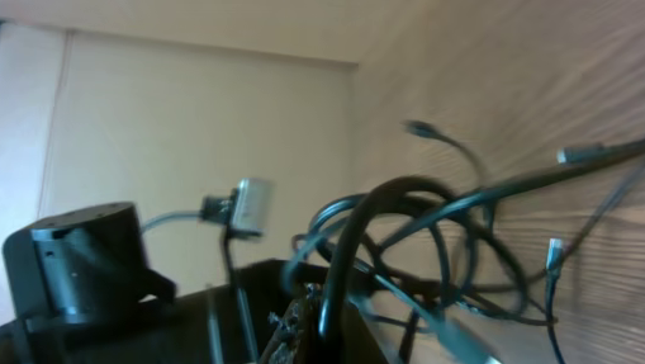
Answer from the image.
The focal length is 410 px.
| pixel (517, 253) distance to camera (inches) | 15.7 |
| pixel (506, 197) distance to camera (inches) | 15.9 |
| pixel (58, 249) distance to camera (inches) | 9.1 |
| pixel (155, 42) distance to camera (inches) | 38.0 |
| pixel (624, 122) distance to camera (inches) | 11.2 |
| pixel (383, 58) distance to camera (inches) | 31.5 |
